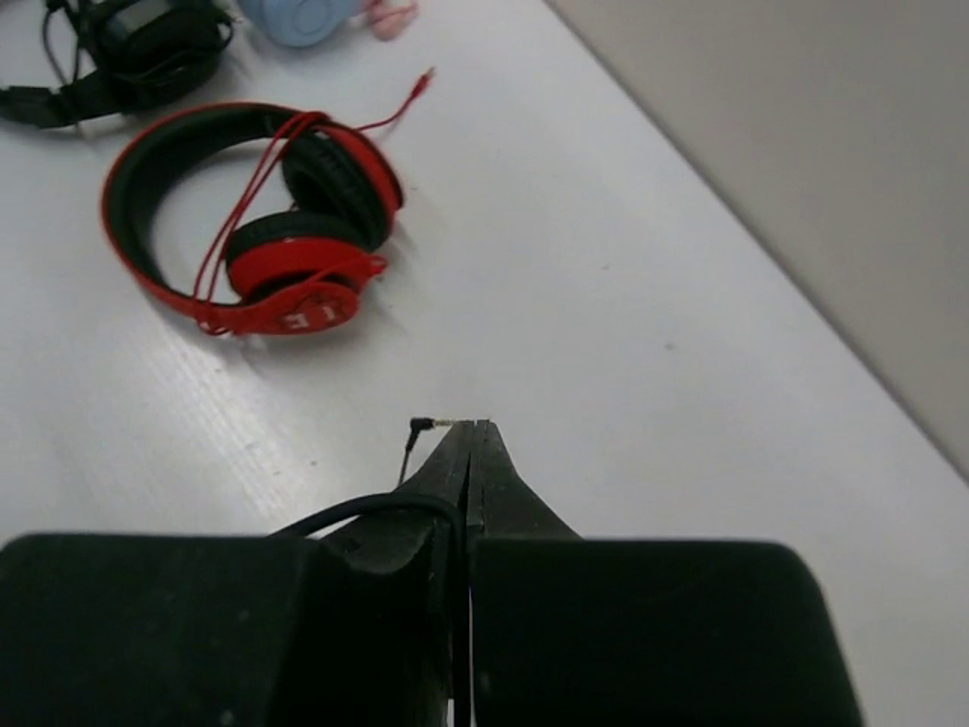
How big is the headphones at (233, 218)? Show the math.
Real size ≈ 17.8 cm
Edges: (103, 218), (392, 218)
Size in the image = 392 - 103 = 289 px
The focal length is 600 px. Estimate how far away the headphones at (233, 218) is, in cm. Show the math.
Depth = focal length · real size / size in the image = 600 · 17.8 / 289 = 37.0 cm
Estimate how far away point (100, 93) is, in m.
0.395
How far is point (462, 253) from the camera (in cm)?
45.7
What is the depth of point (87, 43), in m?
0.385
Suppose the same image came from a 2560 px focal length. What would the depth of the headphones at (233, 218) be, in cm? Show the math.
Depth = focal length · real size / size in the image = 2560 · 17.8 / 289 = 157.7 cm
